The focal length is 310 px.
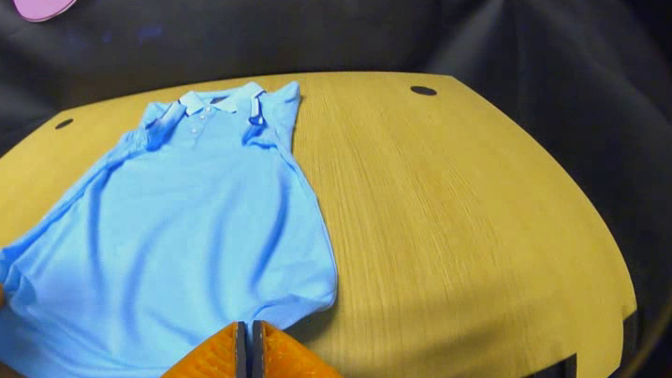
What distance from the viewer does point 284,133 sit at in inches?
15.32

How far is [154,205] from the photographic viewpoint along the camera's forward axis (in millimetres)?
266

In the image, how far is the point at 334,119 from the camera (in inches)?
17.50

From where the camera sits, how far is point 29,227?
0.216 meters

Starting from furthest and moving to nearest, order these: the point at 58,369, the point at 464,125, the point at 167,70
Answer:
1. the point at 167,70
2. the point at 464,125
3. the point at 58,369

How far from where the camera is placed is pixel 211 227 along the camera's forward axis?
24.8 cm

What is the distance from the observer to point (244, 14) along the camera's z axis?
1.732ft

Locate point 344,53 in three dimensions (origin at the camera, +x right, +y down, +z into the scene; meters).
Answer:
(0.042, -0.358, 0.645)

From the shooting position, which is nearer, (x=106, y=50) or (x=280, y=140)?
(x=280, y=140)

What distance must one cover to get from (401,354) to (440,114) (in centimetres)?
42.6

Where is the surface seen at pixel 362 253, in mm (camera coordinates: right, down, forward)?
(24, 59, 242)

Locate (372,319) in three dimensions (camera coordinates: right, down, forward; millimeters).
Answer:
(31, 103, 194)

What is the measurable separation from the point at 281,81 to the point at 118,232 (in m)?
0.491

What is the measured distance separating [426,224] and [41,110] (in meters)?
0.935

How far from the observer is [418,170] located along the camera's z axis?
34.3 centimetres

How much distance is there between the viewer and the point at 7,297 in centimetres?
12.7

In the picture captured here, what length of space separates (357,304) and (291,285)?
0.171 feet

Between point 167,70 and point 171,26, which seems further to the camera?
point 167,70

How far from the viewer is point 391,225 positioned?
0.889 feet

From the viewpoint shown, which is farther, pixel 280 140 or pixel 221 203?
pixel 280 140

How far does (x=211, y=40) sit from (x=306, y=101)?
0.300 m

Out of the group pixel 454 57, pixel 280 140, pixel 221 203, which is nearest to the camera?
pixel 221 203

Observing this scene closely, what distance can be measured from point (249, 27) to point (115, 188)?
497mm
